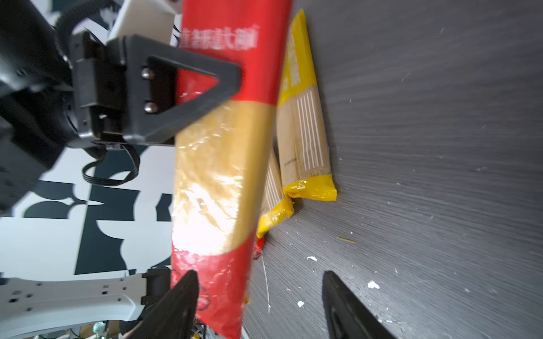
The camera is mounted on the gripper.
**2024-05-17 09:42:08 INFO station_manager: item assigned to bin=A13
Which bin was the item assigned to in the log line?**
The item was assigned to bin A13.

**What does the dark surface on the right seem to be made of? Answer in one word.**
Wood

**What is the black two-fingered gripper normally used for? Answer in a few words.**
Grasping and holding objects

**what is distance of the point at x=236, y=31 to the camera
I need it in centimetres. Answer in a sentence.**
Along the camera's viewing axis, the point at x=236, y=31 is 12.3 cm out.

**In three-dimensional space, how far apart are the point @ x=217, y=165 and the point at x=328, y=220 in centimetres? Answer in a sentence.**
The vector from the point @ x=217, y=165 to the point at x=328, y=220 has a length of 16.9 cm.

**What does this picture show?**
A black robot gripper is beside a shiny red and gold packet above a dark wood-grain surface, with yellow-ended packets and other robot parts nearby.

**I want the one farther from the camera, the point at x=343, y=297 or the point @ x=217, y=165. Answer in a sentence.**
Of the point at x=343, y=297 and the point @ x=217, y=165, the more remote from the camera is the point @ x=217, y=165.

